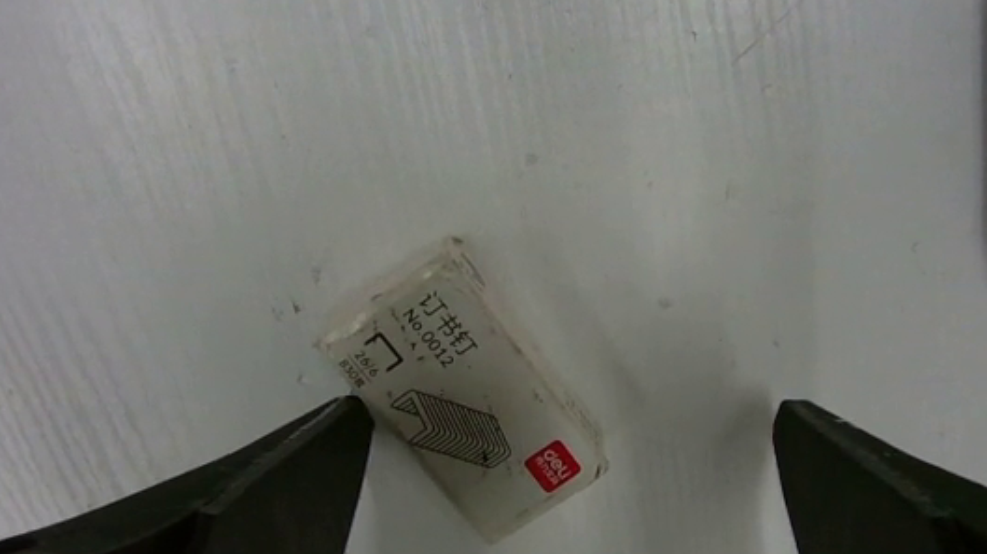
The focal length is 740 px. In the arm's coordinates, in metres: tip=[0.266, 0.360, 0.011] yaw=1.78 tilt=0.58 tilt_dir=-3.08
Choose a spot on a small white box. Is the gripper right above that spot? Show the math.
Small white box: pixel (420, 346)
Spot straight below the gripper: (566, 413)
Error right in the image ~ -0.027 m
Error up in the image ~ 0.018 m
Image right, in the arm's axes = (cos(yaw), sin(yaw)) = (cos(1.78), sin(1.78)) = (-0.208, 0.978)
Image up, in the arm's axes = (-sin(yaw), cos(yaw)) = (-0.978, -0.208)
Move = error right * image right + error up * image up = -0.027 * (-0.208, 0.978) + 0.018 * (-0.978, -0.208) = (-0.012, -0.030) m
New position = tip + move = (0.266, 0.360) + (-0.012, -0.030) = (0.254, 0.330) m
Length of the move = sqrt((-0.012)**2 + (-0.030)**2) = 0.032 m
Lined up (within 0.02 m)? 0.032 >= 0.02, so no
